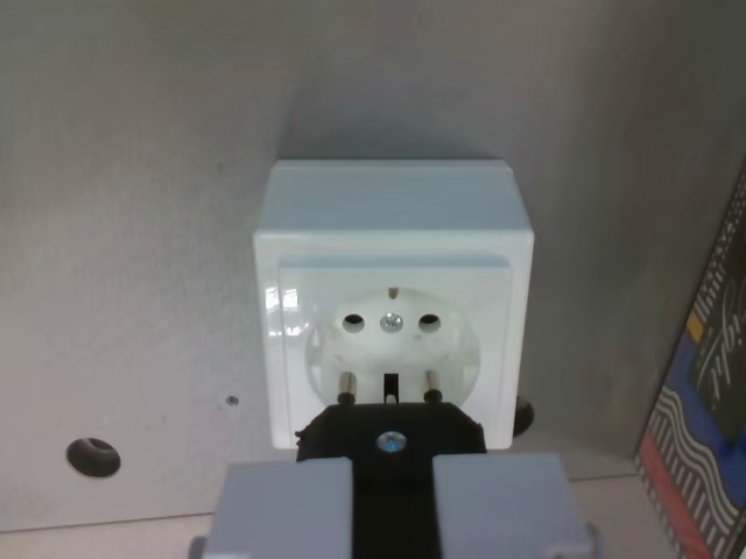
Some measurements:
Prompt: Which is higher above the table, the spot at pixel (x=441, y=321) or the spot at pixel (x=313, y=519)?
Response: The spot at pixel (x=313, y=519).

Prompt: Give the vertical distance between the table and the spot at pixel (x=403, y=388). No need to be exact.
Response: About 35 millimeters.

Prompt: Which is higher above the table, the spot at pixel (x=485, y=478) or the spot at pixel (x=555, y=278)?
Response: The spot at pixel (x=485, y=478).

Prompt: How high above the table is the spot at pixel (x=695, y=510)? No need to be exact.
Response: About 42 millimeters.

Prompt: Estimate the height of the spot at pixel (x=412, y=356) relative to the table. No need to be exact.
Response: About 33 millimeters.

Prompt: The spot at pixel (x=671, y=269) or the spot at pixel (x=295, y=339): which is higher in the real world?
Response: The spot at pixel (x=295, y=339).

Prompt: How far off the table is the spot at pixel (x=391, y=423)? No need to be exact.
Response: About 89 millimeters.

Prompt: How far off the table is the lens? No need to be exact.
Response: About 183 millimeters.

